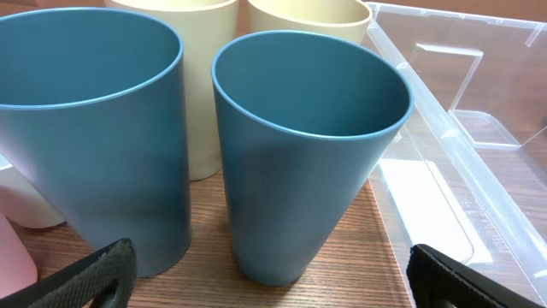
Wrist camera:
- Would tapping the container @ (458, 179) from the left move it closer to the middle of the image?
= no
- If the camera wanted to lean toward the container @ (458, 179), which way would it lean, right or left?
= right
